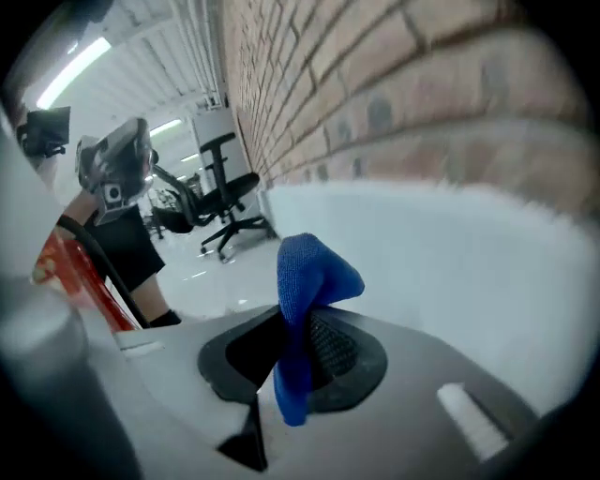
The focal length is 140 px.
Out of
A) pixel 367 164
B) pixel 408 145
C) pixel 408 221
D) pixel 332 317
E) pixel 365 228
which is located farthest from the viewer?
pixel 365 228

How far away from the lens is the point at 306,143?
0.273 m

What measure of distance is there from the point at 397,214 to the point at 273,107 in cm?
44.1

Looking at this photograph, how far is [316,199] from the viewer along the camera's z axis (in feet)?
1.054

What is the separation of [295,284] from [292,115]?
355 mm

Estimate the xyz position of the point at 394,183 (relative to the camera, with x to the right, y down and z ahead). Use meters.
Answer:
(0.106, -0.058, 0.132)

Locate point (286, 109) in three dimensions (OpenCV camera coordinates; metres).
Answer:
(-0.027, -0.307, 0.274)

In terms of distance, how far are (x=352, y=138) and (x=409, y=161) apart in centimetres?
8.7

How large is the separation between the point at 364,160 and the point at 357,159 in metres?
0.012

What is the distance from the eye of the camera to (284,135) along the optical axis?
0.352 m

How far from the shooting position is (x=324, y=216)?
31.2cm

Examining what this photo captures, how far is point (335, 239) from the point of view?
0.306m

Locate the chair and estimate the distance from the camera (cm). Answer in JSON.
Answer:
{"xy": [225, 202], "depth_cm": 81.4}

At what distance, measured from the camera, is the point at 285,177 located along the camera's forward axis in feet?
1.587

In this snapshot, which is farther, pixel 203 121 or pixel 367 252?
pixel 203 121

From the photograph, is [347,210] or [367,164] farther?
[347,210]

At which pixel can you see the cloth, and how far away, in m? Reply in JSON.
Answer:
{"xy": [315, 272], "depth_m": 0.097}

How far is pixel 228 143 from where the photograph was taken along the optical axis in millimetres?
1414

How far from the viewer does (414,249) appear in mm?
129
